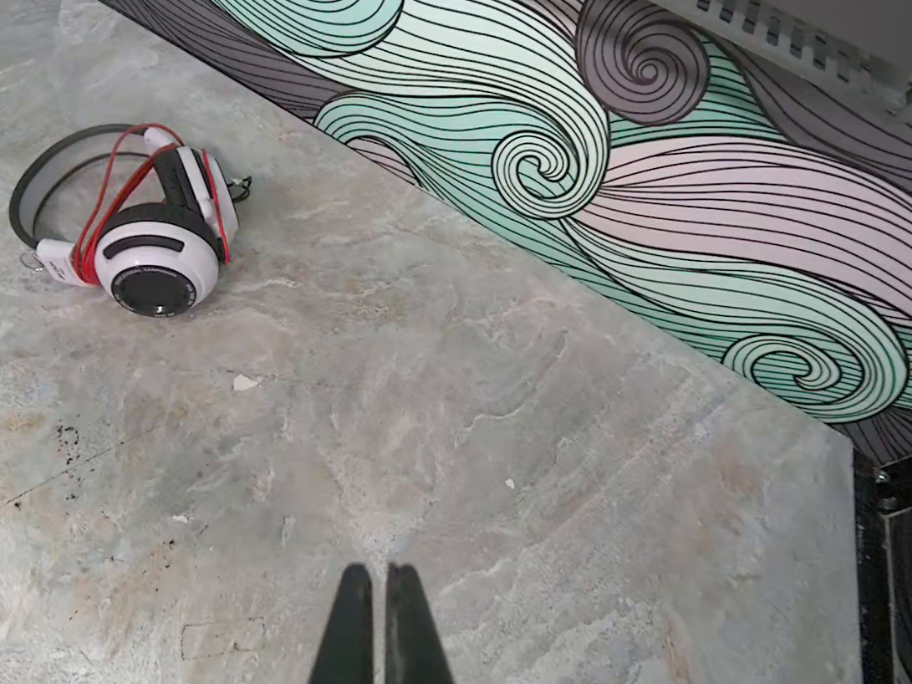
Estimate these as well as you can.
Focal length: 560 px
Prompt: is the small white round-cupped headphones at (150, 250) left of the jaws
(1) Yes (2) No
Response: 1

Prompt: Determine if the end effector, advanced 8 inches along its pointing direction, would still be short of the small white round-cupped headphones at (150, 250).
(1) No (2) Yes
Response: 2

